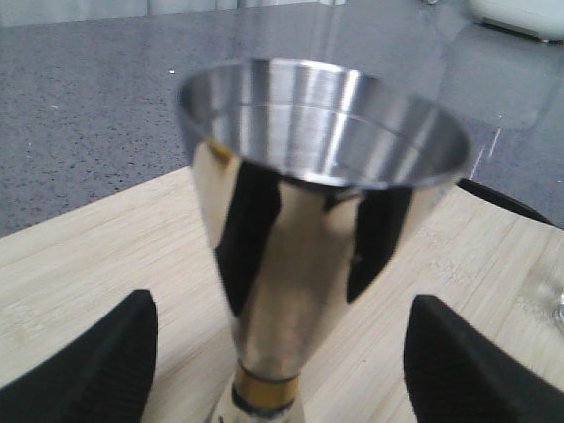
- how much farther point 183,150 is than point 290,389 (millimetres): 226
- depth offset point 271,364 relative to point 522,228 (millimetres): -187
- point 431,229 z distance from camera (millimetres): 267
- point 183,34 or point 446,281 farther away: point 183,34
